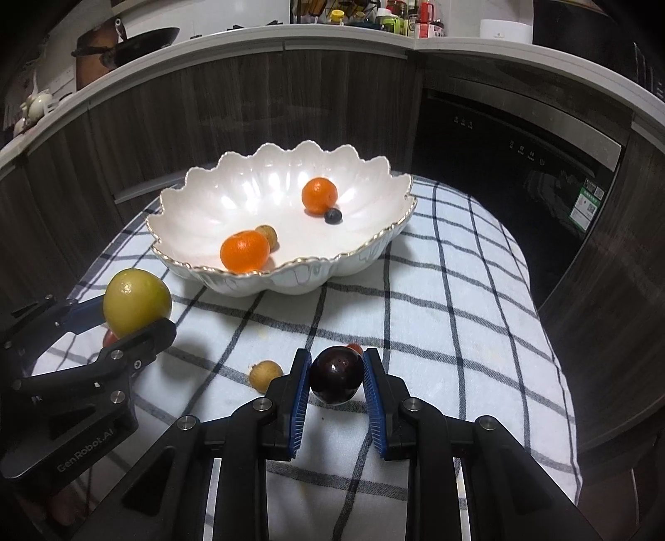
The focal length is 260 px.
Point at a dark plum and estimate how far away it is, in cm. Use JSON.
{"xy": [336, 374], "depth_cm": 10.6}
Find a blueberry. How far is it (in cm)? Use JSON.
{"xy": [333, 214], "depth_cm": 29.1}
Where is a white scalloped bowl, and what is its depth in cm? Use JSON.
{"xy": [245, 192], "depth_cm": 33.2}
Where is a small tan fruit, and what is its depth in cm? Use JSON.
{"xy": [266, 371], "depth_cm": 15.6}
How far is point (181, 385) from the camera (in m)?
0.160
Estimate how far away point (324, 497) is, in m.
0.115
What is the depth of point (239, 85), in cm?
48.2
